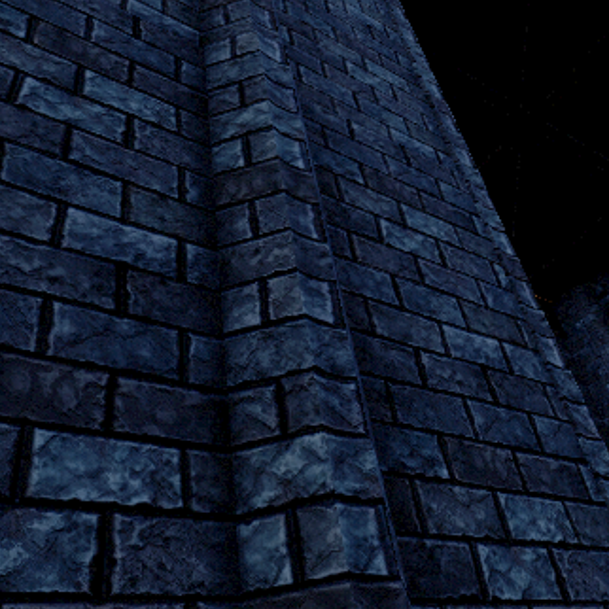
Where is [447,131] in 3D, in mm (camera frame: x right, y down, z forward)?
(911, -1086, 3954)

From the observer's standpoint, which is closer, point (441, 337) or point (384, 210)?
point (441, 337)

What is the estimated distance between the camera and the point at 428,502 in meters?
1.85

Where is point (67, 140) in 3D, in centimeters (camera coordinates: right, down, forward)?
(-77, -52, 201)

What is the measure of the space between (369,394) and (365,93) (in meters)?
2.25

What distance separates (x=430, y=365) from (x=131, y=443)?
125cm

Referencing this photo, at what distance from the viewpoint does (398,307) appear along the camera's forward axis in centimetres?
243

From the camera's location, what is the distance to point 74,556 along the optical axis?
4.00 ft

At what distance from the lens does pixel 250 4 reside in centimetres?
308

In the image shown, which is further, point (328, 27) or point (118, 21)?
point (328, 27)

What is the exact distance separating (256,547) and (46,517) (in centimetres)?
47

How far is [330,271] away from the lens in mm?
2002

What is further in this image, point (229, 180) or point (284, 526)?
point (229, 180)

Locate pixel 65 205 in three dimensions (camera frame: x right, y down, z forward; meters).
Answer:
(-0.71, -0.29, 1.83)

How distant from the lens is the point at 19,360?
4.71 ft

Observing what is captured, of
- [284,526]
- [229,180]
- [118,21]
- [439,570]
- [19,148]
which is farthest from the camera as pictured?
[118,21]

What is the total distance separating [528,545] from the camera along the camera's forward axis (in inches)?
77.3

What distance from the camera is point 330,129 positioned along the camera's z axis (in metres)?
3.09

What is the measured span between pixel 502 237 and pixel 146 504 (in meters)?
2.65

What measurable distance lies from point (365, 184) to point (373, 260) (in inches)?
21.3

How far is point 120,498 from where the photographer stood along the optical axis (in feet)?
4.42

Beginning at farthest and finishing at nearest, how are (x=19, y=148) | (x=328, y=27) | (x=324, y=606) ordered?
(x=328, y=27), (x=19, y=148), (x=324, y=606)

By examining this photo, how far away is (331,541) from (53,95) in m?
1.72
